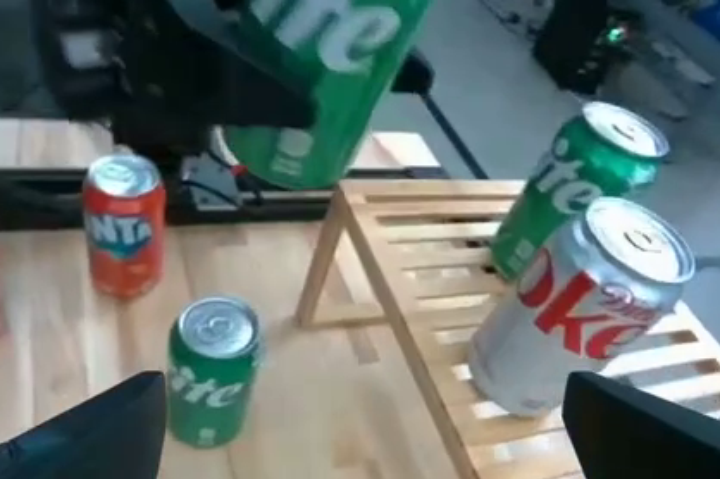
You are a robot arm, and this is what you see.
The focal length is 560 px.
How far into the scene is the Diet Coke can at pixel x=608, y=273, counting from the camera?
=> 0.246 m.
Does the Diet Coke can at pixel x=608, y=273 appear on the left or right relative to the tool tip?
=> Right.
How much farther forward along the approach axis is the green can at pixel x=600, y=162 than the fingertips?
=> 0.239 m.
